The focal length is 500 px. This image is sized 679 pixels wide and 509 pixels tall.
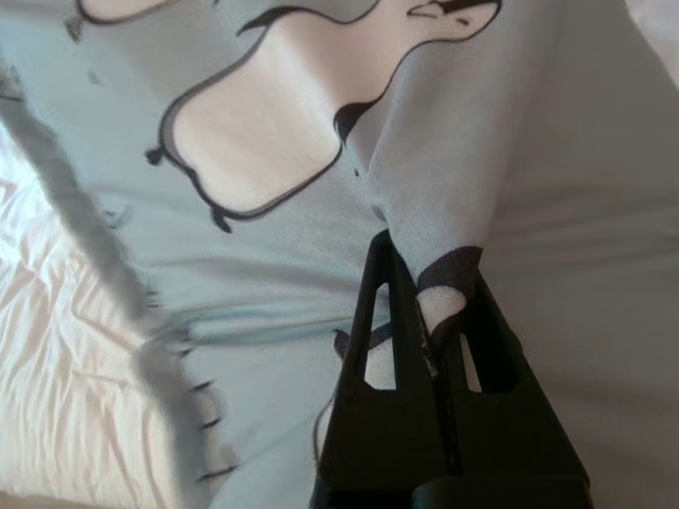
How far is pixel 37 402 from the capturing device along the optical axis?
683 mm

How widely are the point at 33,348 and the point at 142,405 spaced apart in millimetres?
222

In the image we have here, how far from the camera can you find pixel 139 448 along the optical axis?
60.1 cm

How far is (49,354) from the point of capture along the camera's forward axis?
0.70 m

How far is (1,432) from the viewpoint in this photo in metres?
0.70

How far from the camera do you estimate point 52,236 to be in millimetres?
756

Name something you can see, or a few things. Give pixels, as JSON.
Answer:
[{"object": "pillow", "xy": [567, 212]}]

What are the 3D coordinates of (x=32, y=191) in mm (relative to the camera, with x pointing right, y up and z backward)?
(-467, 95, -804)

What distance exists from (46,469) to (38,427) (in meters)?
0.06

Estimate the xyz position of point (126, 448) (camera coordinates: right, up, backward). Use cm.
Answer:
(-25.1, -23.1, -61.0)

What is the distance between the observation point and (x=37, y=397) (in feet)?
2.25

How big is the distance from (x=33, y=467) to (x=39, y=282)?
24.8 centimetres

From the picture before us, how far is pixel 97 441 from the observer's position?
631 millimetres

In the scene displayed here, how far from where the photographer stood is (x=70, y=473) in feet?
2.13
